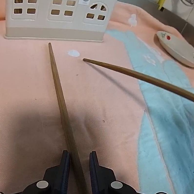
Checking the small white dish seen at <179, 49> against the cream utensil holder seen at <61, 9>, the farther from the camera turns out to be the small white dish.
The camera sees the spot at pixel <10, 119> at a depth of twelve centimetres.
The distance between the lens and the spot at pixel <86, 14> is twenty-four centimetres.
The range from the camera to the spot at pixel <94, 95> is eighteen centimetres.
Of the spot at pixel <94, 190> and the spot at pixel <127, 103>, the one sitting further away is the spot at pixel <127, 103>.
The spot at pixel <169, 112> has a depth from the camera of twenty-one centimetres.
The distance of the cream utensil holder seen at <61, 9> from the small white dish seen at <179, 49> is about forty-two centimetres.
